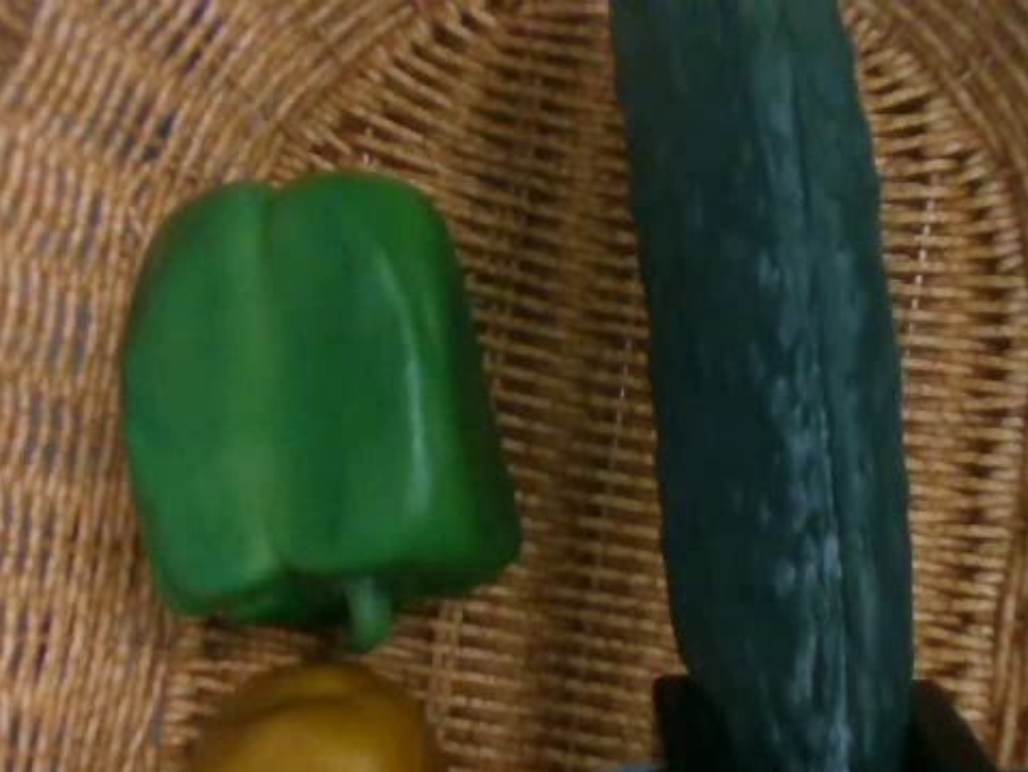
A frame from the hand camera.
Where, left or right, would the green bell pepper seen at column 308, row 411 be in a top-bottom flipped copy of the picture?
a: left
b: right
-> a
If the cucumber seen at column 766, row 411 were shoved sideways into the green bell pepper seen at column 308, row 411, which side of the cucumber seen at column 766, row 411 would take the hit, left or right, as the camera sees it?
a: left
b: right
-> a
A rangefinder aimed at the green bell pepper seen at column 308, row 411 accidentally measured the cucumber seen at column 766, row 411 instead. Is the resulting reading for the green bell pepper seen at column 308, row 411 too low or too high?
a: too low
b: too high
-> a
